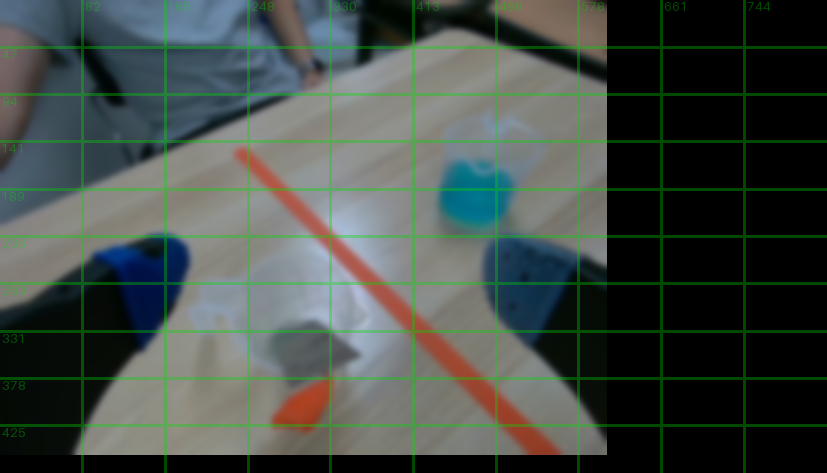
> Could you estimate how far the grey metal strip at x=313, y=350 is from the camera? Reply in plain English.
The grey metal strip at x=313, y=350 sits about 246 mm away.
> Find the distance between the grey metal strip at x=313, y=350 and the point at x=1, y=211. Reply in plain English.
It's about 760 mm.
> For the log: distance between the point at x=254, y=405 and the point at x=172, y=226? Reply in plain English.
About 231 mm apart.
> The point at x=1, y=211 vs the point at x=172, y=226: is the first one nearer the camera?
No
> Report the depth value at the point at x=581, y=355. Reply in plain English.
81 mm from the camera.
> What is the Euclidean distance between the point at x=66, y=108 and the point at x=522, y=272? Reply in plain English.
roughly 978 mm
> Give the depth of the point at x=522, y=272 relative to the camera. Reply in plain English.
Its depth is about 93 mm.
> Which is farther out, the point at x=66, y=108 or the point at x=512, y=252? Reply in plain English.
The point at x=66, y=108 sits farther back.
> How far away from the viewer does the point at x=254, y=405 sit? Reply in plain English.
Approximately 308 mm.
